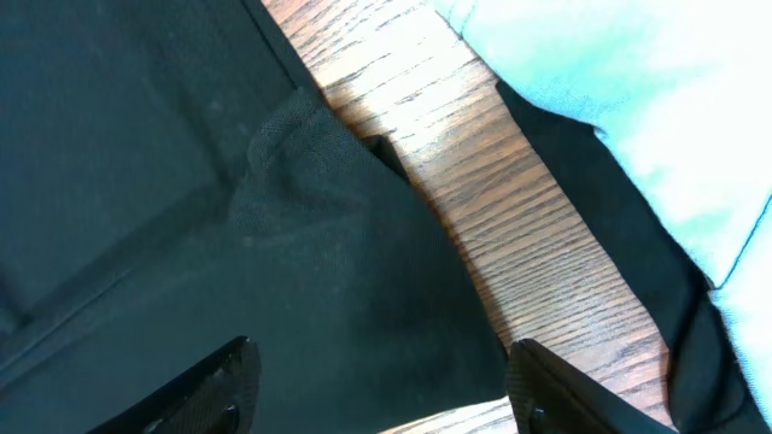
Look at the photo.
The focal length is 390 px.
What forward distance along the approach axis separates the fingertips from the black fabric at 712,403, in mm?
39 millimeters or so.
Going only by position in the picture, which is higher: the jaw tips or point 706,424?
In the picture, the jaw tips appear higher than point 706,424.
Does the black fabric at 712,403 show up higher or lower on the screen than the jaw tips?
The black fabric at 712,403 is lower in the picture.
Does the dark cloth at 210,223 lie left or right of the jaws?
Going by the photo, left.
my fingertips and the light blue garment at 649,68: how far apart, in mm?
Approximately 122 millimeters.
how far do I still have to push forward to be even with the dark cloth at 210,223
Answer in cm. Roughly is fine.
9 centimeters ahead.
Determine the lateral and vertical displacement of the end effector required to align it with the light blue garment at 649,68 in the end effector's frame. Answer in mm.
The gripper should go 85 millimeters right and 63 millimeters up.
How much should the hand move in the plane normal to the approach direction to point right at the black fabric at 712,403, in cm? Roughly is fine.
To line the gripper up with the black fabric at 712,403 in its own frame, it should move 13 centimeters right and 6 centimeters down.
